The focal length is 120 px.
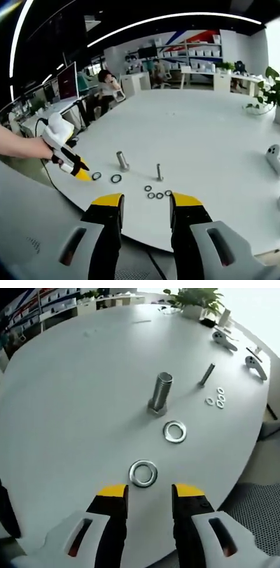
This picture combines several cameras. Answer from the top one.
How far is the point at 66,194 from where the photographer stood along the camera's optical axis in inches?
12.63

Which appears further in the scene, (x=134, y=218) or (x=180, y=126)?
(x=180, y=126)

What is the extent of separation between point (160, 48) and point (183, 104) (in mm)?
5204

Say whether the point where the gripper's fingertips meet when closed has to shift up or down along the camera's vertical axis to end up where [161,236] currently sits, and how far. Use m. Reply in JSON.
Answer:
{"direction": "down", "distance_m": 0.143}

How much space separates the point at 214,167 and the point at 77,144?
602 millimetres

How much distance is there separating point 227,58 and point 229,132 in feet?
16.219

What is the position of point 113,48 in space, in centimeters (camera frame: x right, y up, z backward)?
(-116.3, 385.3, -408.7)

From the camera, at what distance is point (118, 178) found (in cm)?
35.1

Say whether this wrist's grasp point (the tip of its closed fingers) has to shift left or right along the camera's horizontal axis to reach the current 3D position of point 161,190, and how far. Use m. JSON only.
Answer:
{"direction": "right", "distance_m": 0.040}

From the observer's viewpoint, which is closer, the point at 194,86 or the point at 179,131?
the point at 179,131

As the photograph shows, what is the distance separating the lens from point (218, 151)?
352mm

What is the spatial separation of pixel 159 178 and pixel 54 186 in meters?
0.387

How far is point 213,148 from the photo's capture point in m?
0.369

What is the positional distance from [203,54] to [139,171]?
5.268m

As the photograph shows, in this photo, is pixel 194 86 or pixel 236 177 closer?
pixel 236 177

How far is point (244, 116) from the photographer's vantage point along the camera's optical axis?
0.493 meters

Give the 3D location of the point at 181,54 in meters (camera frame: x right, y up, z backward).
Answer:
(1.697, 3.523, -3.988)

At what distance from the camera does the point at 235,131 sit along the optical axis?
0.411 m

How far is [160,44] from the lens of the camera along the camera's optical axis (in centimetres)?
412.0

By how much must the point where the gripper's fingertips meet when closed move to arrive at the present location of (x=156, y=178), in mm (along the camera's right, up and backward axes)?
(32, -51, -198)

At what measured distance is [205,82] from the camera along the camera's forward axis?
3.990 meters

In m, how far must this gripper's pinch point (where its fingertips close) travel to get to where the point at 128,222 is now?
0.173

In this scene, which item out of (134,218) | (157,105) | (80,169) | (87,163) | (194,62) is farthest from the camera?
(194,62)

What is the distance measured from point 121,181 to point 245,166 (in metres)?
0.382

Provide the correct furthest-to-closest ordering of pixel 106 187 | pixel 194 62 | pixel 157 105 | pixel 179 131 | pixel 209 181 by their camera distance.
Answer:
1. pixel 194 62
2. pixel 157 105
3. pixel 179 131
4. pixel 106 187
5. pixel 209 181

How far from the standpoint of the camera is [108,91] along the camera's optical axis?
239.6 centimetres

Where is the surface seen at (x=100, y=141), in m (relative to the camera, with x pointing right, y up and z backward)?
(-0.180, -0.007, -0.548)
